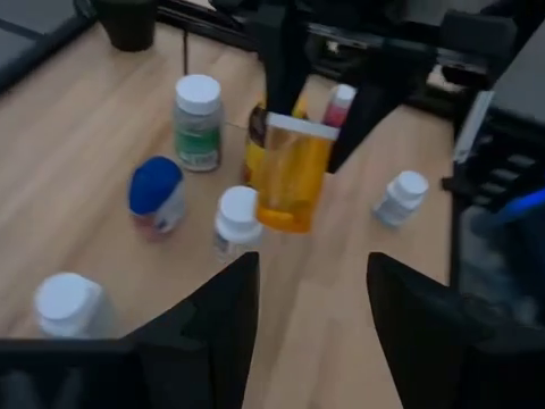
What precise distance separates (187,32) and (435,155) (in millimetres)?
554

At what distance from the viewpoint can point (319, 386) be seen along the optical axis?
408 mm

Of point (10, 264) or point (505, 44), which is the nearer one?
point (505, 44)

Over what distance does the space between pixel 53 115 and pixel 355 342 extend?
55.9cm

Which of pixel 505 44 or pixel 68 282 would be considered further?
pixel 68 282

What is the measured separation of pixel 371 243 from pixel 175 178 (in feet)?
0.976

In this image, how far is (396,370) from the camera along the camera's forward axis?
86 mm

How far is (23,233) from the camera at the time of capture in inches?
18.27

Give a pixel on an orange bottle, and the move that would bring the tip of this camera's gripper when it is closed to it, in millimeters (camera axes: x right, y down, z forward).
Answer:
(290,170), offset (-3, -40, 111)

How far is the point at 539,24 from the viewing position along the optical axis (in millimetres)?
553

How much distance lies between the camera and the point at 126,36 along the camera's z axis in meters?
0.668

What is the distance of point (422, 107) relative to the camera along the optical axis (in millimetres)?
728

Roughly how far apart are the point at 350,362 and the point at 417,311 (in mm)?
396

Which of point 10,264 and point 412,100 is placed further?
point 412,100

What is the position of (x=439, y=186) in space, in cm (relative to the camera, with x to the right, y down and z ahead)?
(28.6, -3.0, 61.9)

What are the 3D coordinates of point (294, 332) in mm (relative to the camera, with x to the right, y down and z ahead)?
(27, 154, 439)

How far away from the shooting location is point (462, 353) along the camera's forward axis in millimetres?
59

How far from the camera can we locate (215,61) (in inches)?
28.73
